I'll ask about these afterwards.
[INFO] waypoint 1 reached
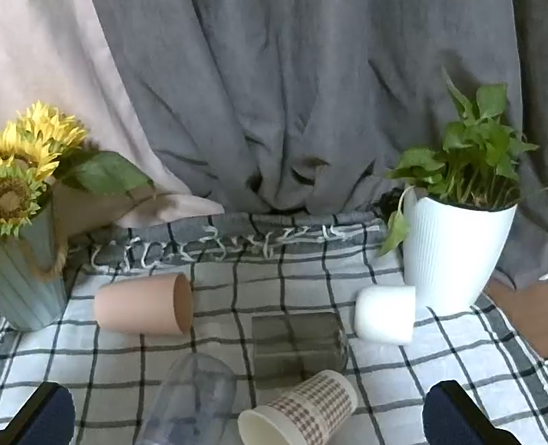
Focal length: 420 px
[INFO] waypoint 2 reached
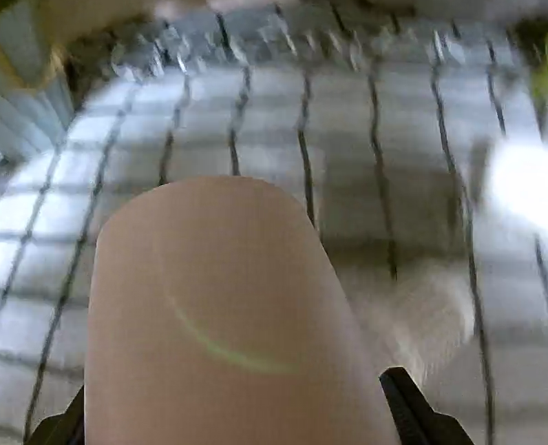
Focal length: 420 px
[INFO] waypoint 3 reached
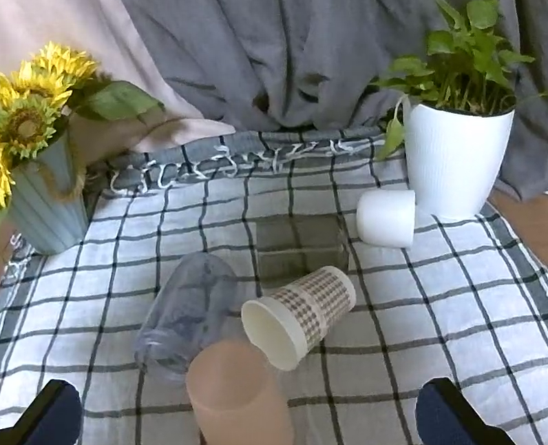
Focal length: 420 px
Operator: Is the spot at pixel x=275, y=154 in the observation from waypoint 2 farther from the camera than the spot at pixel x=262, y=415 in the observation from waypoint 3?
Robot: Yes
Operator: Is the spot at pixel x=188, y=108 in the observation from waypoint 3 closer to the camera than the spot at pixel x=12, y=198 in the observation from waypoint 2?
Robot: No
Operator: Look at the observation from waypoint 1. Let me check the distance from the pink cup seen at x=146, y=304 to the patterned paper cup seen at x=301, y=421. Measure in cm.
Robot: 20.2 centimeters
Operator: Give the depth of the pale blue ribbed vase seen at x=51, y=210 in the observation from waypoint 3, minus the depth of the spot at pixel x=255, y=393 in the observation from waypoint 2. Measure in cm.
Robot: 44.4 centimeters
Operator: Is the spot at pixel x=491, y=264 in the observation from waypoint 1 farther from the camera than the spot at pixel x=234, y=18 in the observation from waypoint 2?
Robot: Yes
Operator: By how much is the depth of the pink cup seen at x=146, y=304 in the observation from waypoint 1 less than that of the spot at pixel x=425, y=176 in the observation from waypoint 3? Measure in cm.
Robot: 11.1 centimeters
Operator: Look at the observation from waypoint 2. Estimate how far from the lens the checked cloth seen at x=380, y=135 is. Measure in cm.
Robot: 30.7 centimeters
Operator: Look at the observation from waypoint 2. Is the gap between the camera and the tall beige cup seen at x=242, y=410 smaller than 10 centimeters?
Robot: Yes
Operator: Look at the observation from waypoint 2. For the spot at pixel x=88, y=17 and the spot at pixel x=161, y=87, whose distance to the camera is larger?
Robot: The spot at pixel x=161, y=87
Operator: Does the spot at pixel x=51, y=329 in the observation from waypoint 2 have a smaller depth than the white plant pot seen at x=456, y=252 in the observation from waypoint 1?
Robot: Yes
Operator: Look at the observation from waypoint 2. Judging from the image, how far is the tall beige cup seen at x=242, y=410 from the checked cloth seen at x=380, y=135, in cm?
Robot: 26.9 centimeters
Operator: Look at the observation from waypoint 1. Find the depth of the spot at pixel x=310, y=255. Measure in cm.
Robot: 55.0 centimeters
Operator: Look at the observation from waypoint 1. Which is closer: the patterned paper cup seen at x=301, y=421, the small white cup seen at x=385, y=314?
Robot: The patterned paper cup
